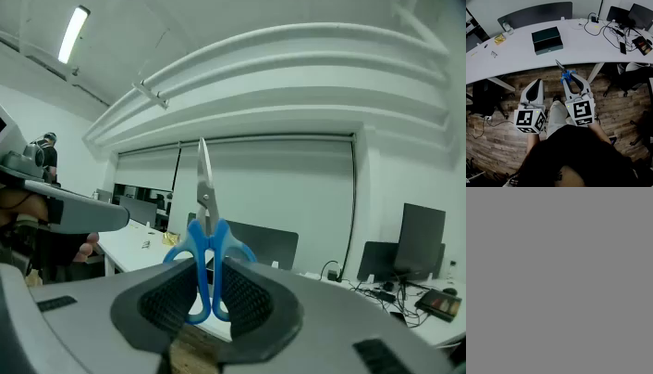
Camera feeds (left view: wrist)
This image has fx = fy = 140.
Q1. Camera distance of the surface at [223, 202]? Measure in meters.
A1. 1.329 meters

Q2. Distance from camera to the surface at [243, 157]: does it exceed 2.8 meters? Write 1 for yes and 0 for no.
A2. 0

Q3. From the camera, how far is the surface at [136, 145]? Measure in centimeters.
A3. 189.6 centimeters

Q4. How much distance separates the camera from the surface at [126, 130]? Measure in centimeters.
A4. 180.1 centimeters

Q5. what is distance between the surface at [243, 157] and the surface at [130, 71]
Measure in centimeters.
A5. 301.2 centimeters

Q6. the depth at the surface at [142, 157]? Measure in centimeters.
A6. 196.2 centimeters

